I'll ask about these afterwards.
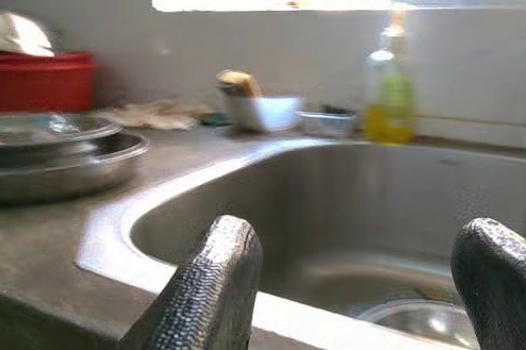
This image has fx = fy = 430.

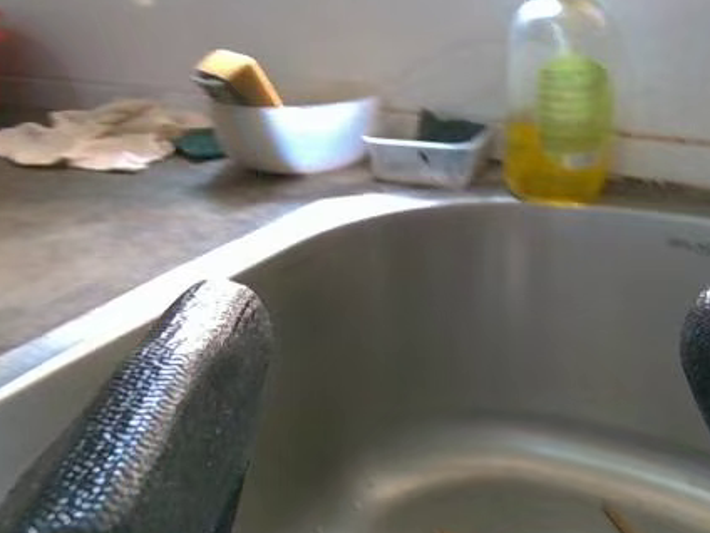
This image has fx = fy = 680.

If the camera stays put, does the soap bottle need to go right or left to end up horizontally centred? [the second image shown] Left
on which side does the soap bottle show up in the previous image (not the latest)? Right
